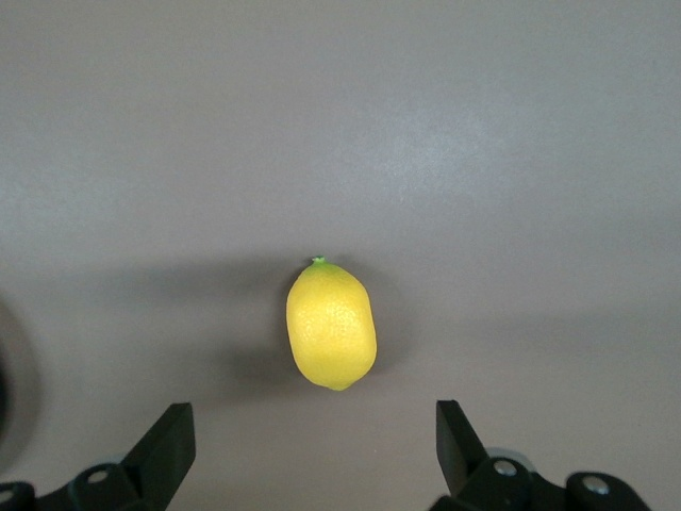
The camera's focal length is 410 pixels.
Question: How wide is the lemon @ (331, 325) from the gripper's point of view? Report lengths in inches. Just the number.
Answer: 2

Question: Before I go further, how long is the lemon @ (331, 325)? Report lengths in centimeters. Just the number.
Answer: 9

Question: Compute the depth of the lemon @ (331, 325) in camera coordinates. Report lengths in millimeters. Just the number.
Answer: 260

